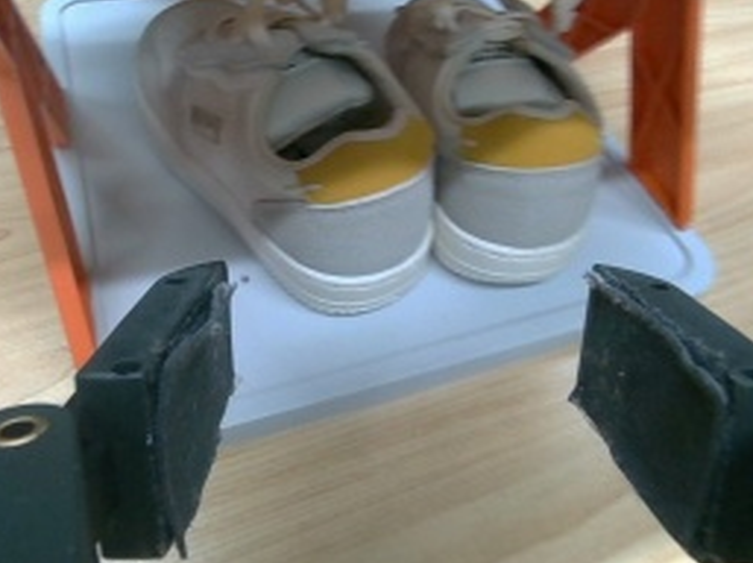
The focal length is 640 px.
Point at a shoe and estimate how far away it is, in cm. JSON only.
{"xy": [279, 104], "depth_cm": 20.6}
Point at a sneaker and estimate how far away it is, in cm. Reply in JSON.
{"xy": [476, 60], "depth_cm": 21.8}
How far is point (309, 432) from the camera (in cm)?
20.9
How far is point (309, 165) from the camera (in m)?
0.188
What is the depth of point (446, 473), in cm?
20.5
